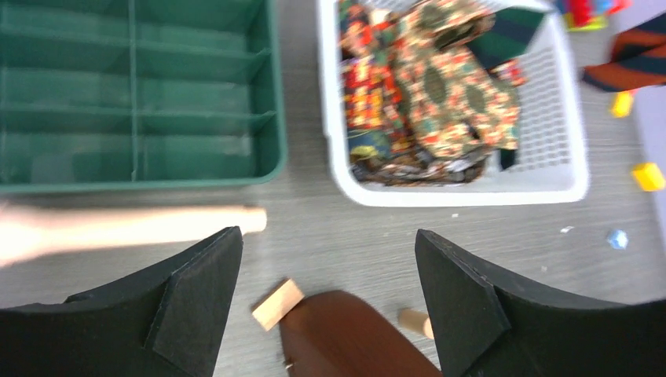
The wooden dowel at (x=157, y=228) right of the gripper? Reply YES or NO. NO
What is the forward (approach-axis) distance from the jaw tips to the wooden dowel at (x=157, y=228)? around 8.2 cm
